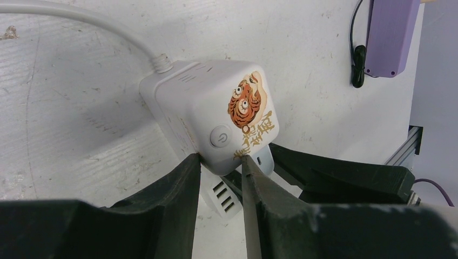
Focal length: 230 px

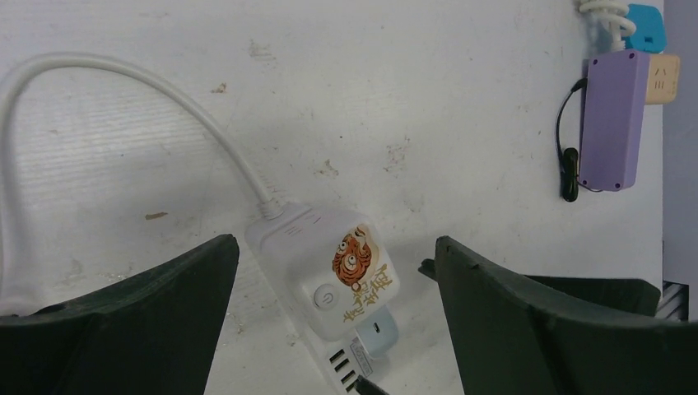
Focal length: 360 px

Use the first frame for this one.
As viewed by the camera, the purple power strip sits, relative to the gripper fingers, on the right.
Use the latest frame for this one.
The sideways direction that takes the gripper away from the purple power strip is left.
